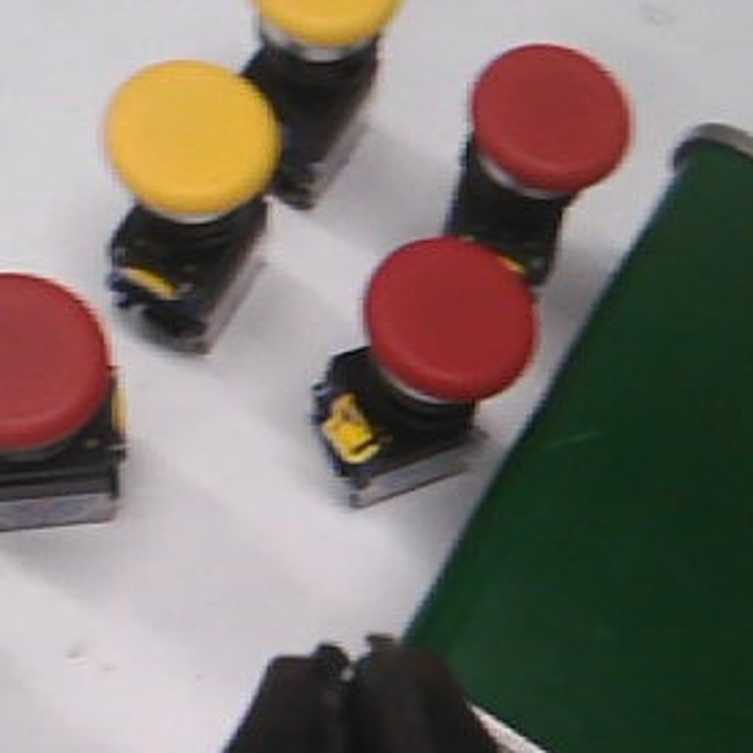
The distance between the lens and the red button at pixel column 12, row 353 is 10.6 in.
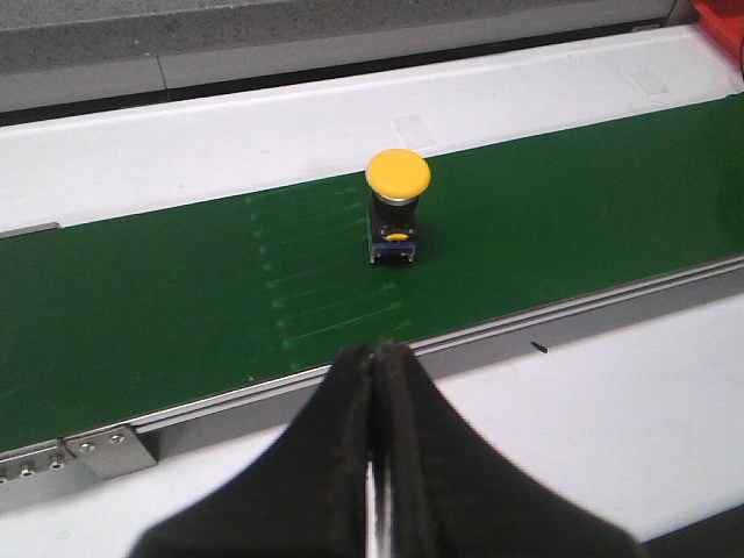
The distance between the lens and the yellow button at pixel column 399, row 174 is 12.8 in.
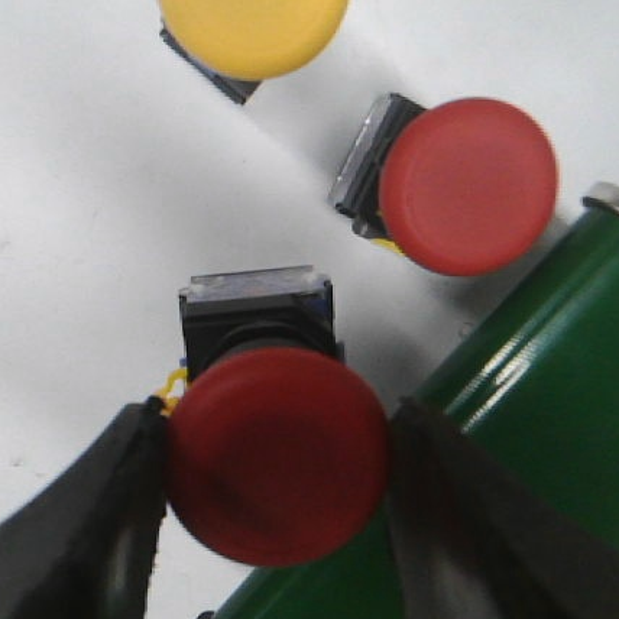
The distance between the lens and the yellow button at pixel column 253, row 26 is 5.6 in.
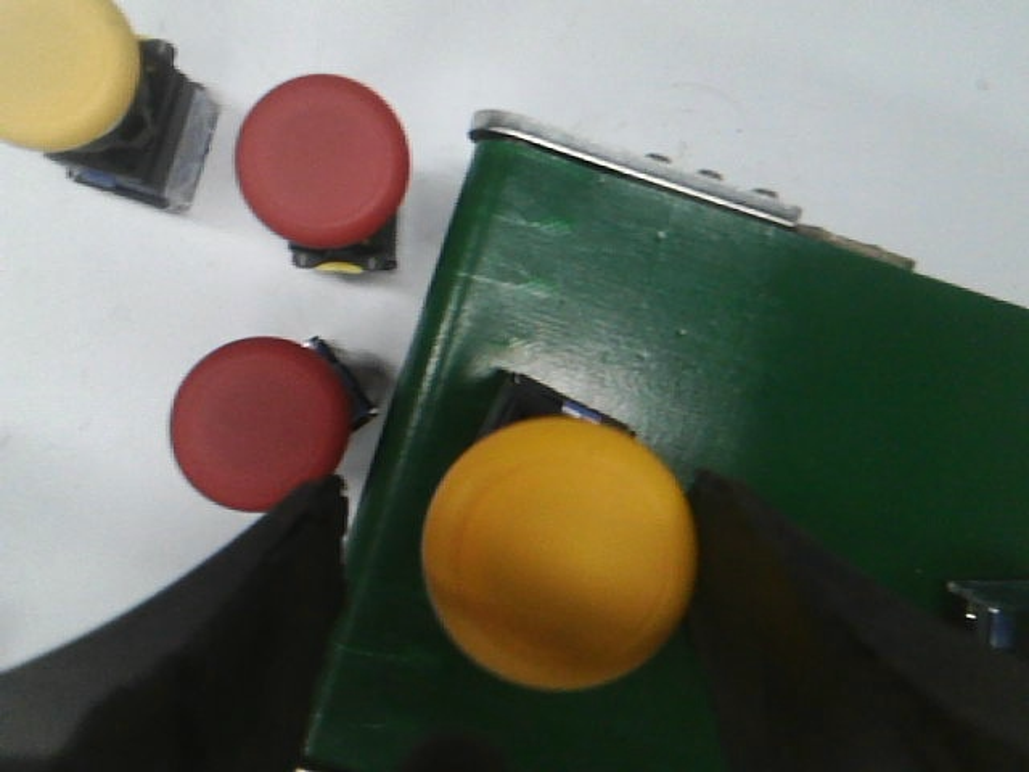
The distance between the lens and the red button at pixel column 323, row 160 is 6.9 in.
